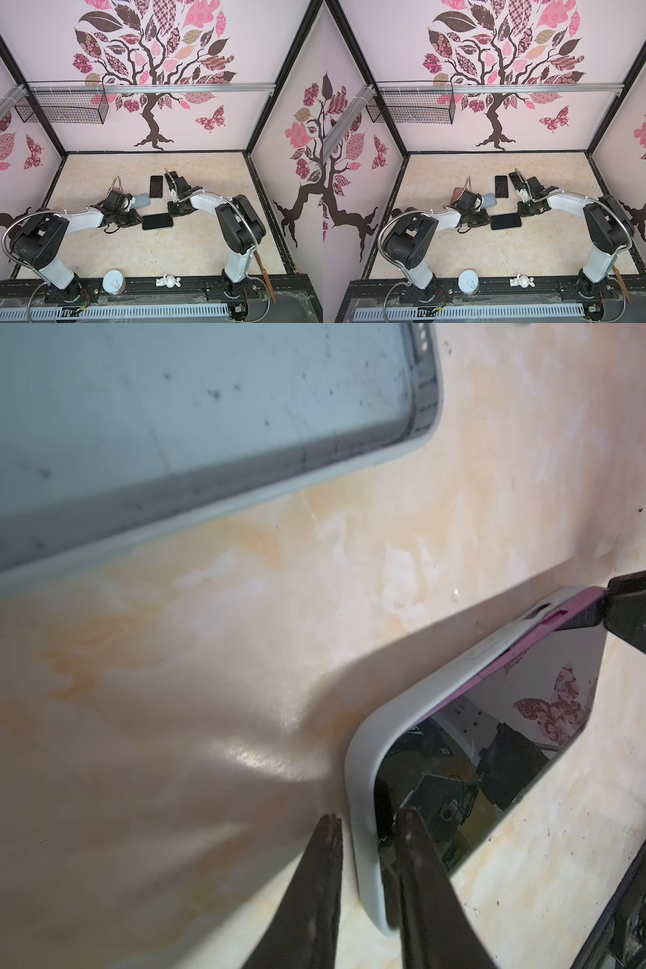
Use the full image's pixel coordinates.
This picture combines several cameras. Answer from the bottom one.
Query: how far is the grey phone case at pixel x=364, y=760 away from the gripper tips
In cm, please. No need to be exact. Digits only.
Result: 2
